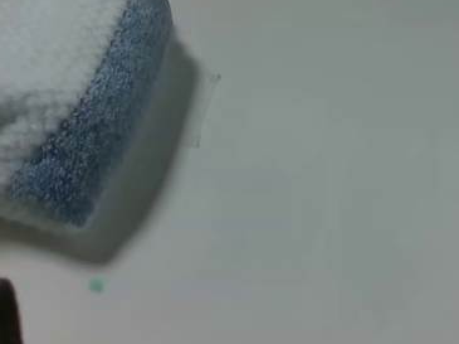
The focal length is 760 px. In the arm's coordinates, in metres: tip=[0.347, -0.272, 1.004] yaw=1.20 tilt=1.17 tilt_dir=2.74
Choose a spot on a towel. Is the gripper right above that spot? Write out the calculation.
Towel: at (4, 105)
Spot straight below the gripper: below the picture
Gap right in the picture ≈ -0.125 m
Gap up in the picture ≈ 0.216 m
Picture right, in the arm's axes = (cos(yaw), sin(yaw)) = (cos(1.20), sin(1.20)) = (0.362, 0.932)
Picture up, in the arm's axes = (-sin(yaw), cos(yaw)) = (-0.932, 0.362)
Move = gap right · picture right + gap up · picture up = -0.125 · (0.362, 0.932) + 0.216 · (-0.932, 0.362) = (-0.247, -0.038) m
Goal = tip + move = (0.347, -0.272) + (-0.247, -0.038) = (0.100, -0.310) m
Distance to move = √((-0.247)² + (-0.038)²) = 0.250 m
Lined up (within 0.02 m)? 0.250 ≥ 0.02, so no
